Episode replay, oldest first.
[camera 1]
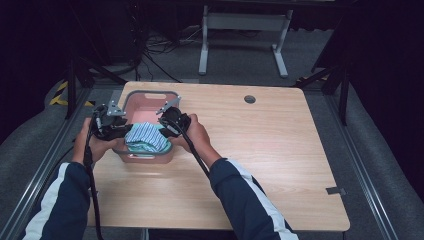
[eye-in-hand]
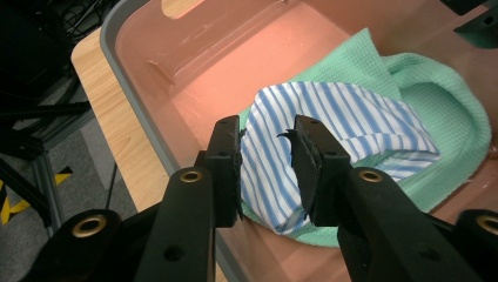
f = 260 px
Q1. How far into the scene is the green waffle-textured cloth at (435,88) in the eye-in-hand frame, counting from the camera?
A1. 0.180 m.

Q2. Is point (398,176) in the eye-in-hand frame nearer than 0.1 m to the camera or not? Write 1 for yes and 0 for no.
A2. 0

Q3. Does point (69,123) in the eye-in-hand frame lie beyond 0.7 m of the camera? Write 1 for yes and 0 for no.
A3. 1

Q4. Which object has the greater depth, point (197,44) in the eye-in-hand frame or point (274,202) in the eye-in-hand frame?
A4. Point (197,44) in the eye-in-hand frame.

